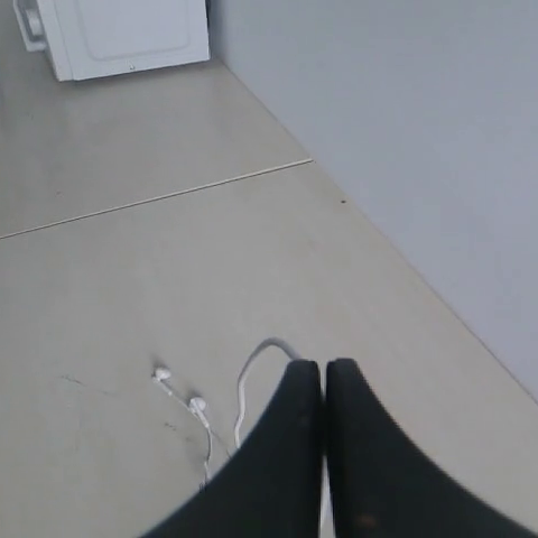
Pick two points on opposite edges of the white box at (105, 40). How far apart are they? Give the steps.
Physical size ≈ 29.9 cm
Endpoints: (45, 40), (209, 40)
Apparent size = 209 − 45 = 164 px
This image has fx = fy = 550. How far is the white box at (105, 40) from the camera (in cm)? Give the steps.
Distance from the camera = focal length × physical size ÷ apparent size = 550 × 29.9 ÷ 164 = 100.3 cm
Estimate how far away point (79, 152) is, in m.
0.890
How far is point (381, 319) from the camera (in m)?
0.666
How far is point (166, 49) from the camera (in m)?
1.090
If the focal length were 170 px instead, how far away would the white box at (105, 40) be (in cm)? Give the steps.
Distance from the camera = focal length × physical size ÷ apparent size = 170 × 29.9 ÷ 164 = 31.0 cm
